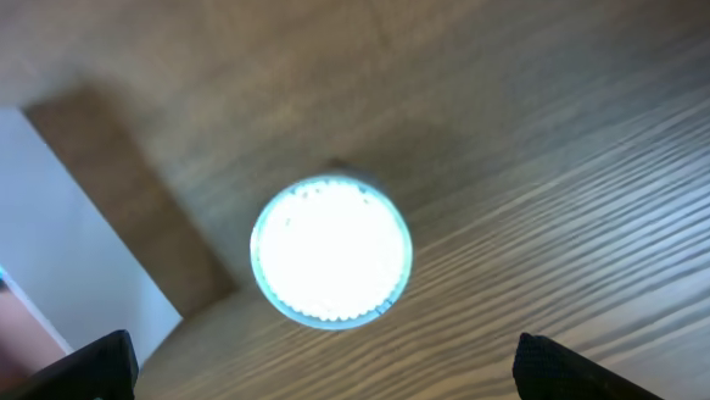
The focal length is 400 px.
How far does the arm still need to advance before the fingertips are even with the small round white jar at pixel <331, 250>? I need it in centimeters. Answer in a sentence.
The forward distance from the fingertips along the gripper's pointing direction to the small round white jar at pixel <331, 250> is 9.7 centimeters.
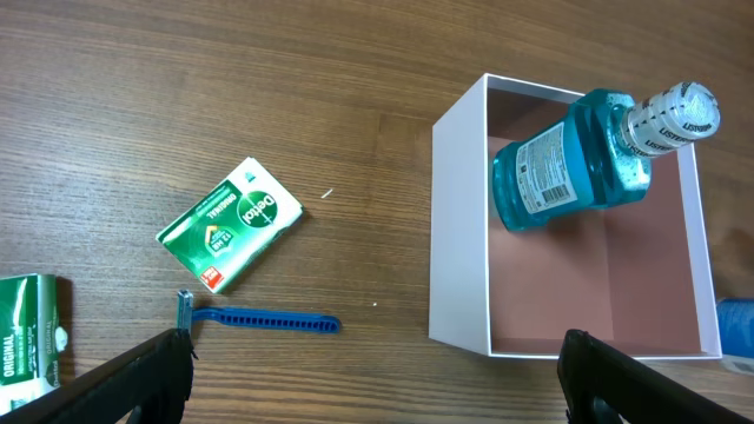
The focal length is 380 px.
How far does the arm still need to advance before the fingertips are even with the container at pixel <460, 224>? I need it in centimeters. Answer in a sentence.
The forward distance from the fingertips along the gripper's pointing direction to the container at pixel <460, 224> is 17.6 centimeters.
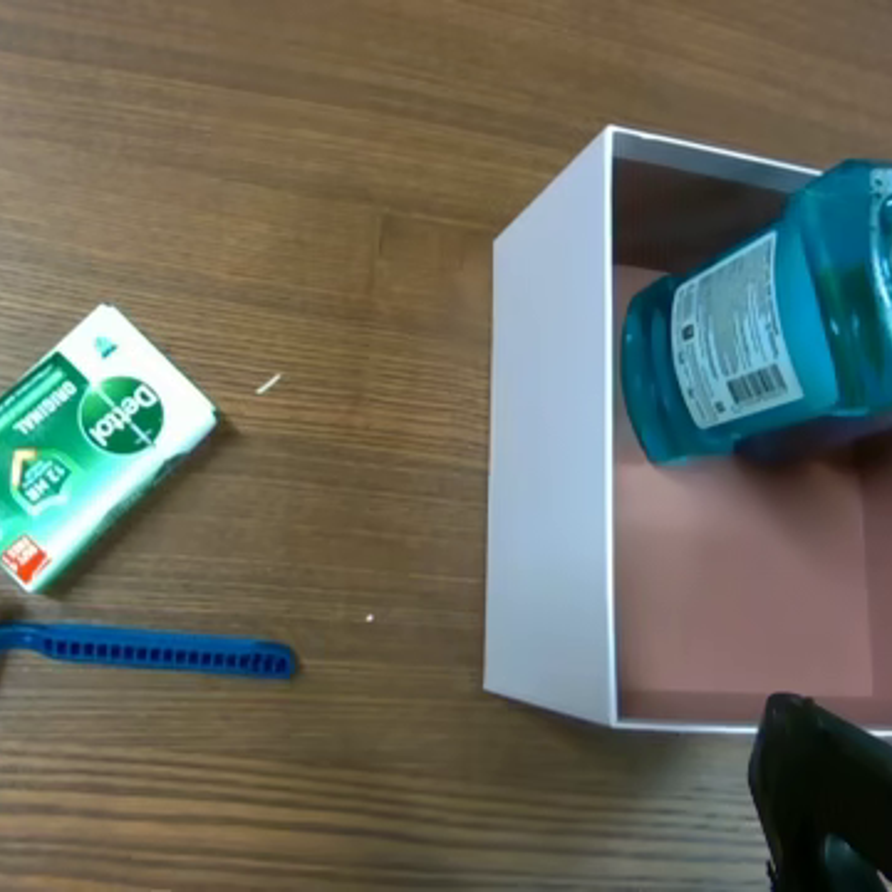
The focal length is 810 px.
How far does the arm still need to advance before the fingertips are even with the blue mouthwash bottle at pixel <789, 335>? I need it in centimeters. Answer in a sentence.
The forward distance from the fingertips along the gripper's pointing direction to the blue mouthwash bottle at pixel <789, 335> is 17.4 centimeters.
